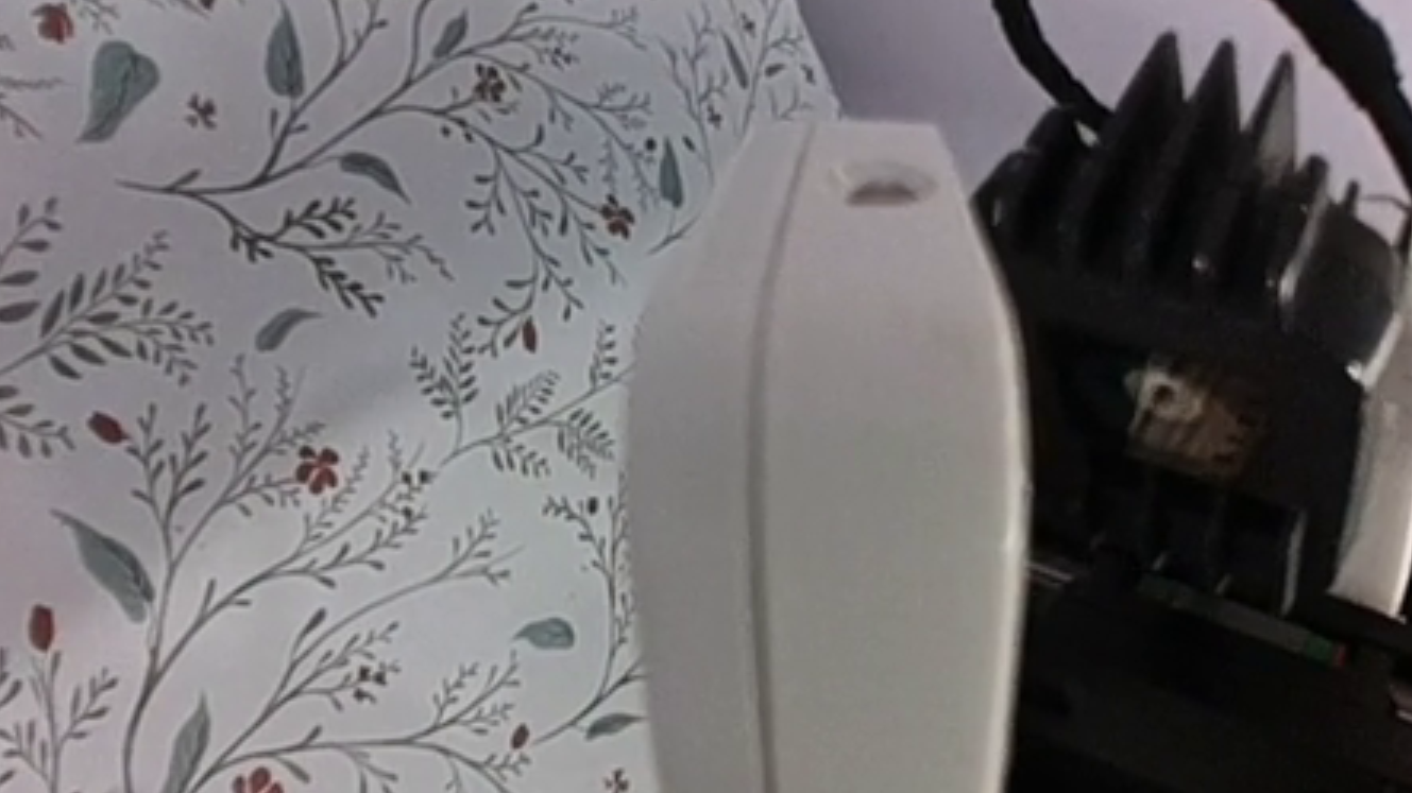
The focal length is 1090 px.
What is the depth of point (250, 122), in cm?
26.6
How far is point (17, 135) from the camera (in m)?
0.201
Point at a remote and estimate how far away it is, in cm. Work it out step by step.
Location: (823, 609)
Opposite edges: (642, 651), (1018, 651)
Apparent size = 1018 - 642 = 376 px
Real size ≈ 1.5 cm
Depth = focal length * real size / apparent size = 1090 * 1.5 / 376 = 4.3 cm
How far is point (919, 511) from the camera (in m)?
0.039
